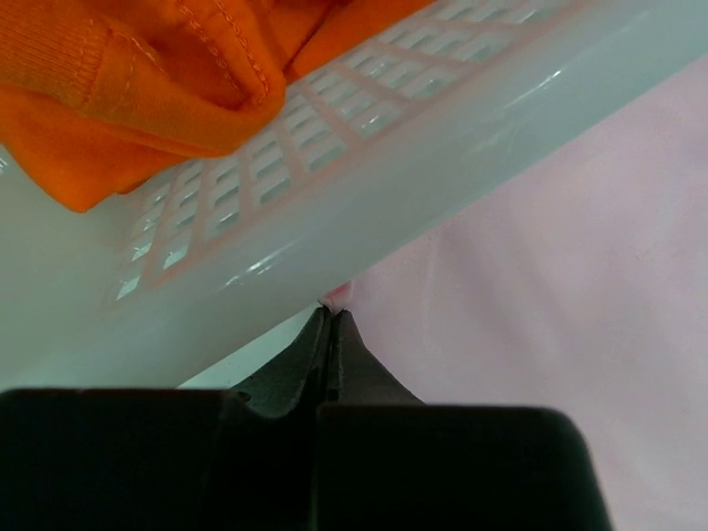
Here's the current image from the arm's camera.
How much more remote from the camera is the point at <170, 154> than the basket wall @ <365, 166>?
4.7 centimeters
Find out if the point at <657, 164> is farther than 42 centimeters from the camera
Yes or no?
no
Which is at less depth: the point at <187, 122> or the point at <439, 334>?
the point at <187, 122>
From the camera's point of view, how much farther is the point at <277, 61> than the point at <175, 229>?
2.0 centimeters
For this image, determine the depth of the point at <137, 143>.
10.4 centimeters
